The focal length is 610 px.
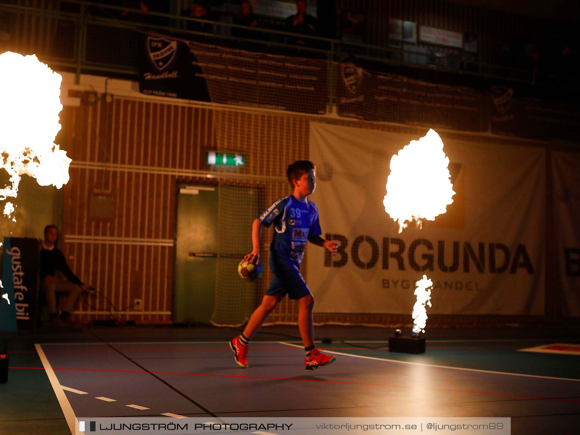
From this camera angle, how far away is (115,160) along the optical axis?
39.7 ft

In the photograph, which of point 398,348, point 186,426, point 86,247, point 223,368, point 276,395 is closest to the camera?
point 186,426

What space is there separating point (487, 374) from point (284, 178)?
7862mm

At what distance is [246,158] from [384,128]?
341 centimetres

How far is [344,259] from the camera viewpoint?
42.8 ft

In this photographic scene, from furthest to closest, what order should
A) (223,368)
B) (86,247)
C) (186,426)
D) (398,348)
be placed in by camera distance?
1. (86,247)
2. (398,348)
3. (223,368)
4. (186,426)

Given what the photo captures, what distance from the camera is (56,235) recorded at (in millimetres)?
10934

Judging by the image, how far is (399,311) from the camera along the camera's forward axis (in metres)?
13.4

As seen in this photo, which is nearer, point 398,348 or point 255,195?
point 398,348

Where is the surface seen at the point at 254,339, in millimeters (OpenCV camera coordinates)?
(-572, 1949, 9761)

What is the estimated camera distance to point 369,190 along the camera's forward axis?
13460mm

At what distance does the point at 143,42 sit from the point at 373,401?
941 cm

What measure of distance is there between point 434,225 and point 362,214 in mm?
1806

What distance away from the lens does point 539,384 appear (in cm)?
547

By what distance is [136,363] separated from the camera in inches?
253

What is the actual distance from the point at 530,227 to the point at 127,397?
1254cm

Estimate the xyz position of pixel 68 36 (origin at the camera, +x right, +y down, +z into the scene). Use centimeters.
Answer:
(-442, -362, 1218)

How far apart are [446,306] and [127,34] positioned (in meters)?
9.06

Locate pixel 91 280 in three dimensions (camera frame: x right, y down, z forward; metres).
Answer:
(-3.78, 1.20, 11.64)

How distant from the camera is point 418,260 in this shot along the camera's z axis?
44.9 ft

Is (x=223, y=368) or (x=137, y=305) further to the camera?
(x=137, y=305)

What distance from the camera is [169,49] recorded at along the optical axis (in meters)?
11.9
